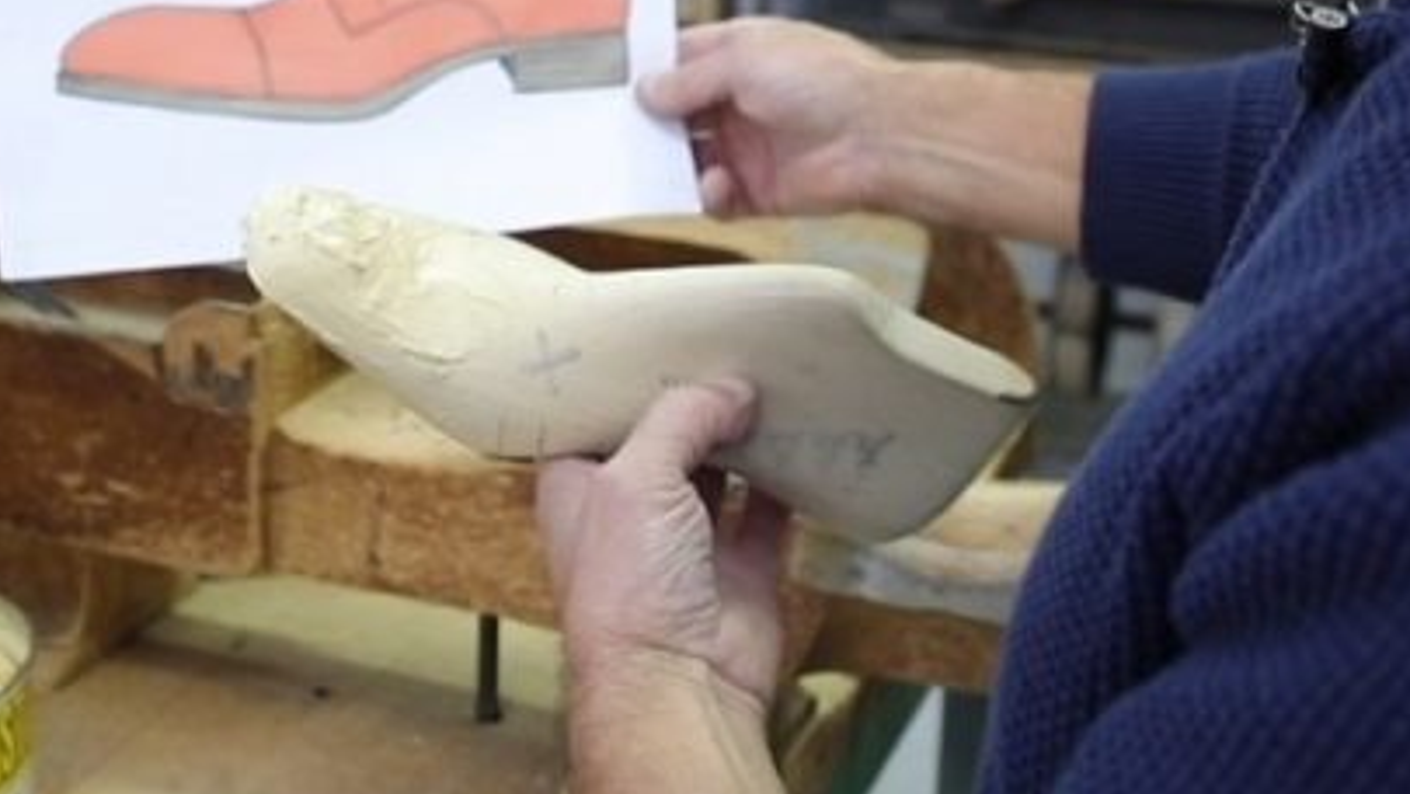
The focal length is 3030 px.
What's the distance to the wooden shoe last @ <638, 339> from the camera position? No need to be exact.
I'd estimate 110 centimeters.

Could you work out the distance between the wooden shoe last @ <638, 339> and the spot at <489, 308>? No need to be exact.
They're about 6 centimeters apart.

From the spot at <81, 186>, how far is the spot at <680, 315>? No need to be exact.
Close to 26 centimeters.

Where along the depth axis is the spot at <945, 652>, counting from the camera? No need to be exact.
I'd estimate 119 centimeters.

depth from camera for the spot at <489, 308>
No need to be exact.
The spot at <489, 308> sits about 111 centimeters away.

